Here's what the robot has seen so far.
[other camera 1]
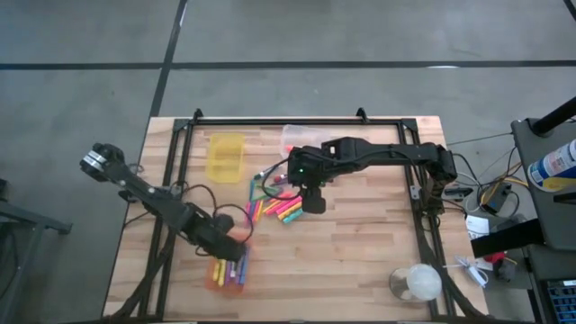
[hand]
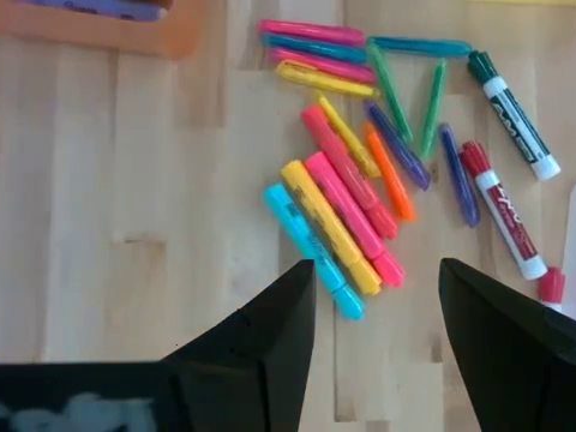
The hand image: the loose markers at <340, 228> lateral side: left
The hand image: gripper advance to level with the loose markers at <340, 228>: 18.1 centimetres
